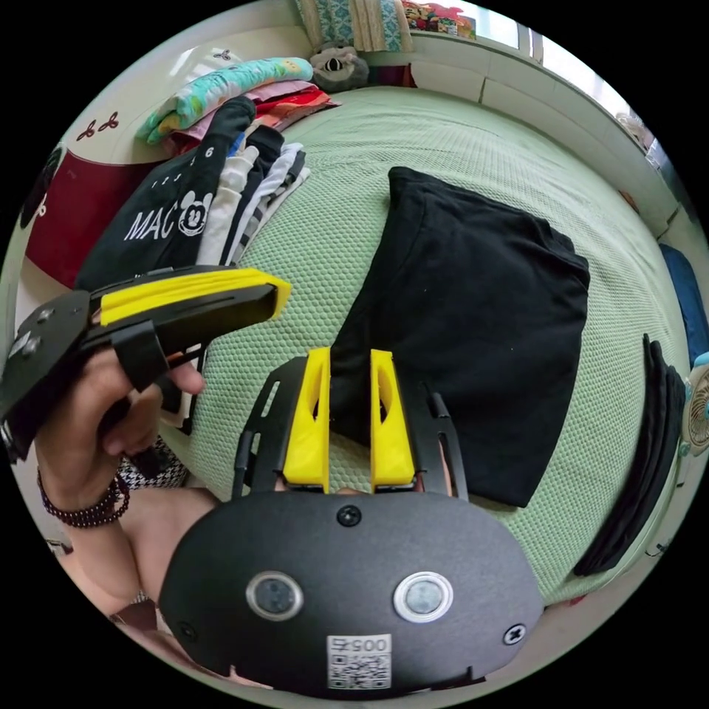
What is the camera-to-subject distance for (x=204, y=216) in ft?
0.429

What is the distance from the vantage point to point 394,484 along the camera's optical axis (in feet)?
0.199

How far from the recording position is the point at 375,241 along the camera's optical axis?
193 mm

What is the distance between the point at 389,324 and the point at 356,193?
0.620 feet

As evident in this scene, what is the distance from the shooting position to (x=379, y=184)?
0.696 ft

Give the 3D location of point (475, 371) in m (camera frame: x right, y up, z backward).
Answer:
(0.098, -0.009, -0.153)

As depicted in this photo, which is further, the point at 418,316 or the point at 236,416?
the point at 236,416

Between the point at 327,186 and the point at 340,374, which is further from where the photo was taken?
the point at 327,186

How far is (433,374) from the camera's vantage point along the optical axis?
15.8 cm

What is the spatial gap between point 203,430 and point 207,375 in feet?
0.221

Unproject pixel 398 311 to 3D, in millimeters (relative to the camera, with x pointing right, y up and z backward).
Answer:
(35, 41, -166)

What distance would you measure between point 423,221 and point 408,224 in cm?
1.6

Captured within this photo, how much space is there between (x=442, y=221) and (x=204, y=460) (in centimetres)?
38.3

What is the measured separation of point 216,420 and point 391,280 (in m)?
0.239

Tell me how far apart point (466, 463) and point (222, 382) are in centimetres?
25.6

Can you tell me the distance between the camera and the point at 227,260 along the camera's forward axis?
0.182m

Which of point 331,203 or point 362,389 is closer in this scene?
point 362,389

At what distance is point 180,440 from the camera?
8.20 inches

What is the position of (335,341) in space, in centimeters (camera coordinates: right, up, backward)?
(-1.8, 1.7, -17.8)

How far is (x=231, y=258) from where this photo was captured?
0.611ft

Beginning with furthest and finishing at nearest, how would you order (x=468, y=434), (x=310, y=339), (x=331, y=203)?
(x=331, y=203) > (x=310, y=339) > (x=468, y=434)

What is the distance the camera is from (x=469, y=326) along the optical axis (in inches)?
6.25

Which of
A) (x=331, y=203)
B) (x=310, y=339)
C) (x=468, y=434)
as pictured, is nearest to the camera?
(x=468, y=434)
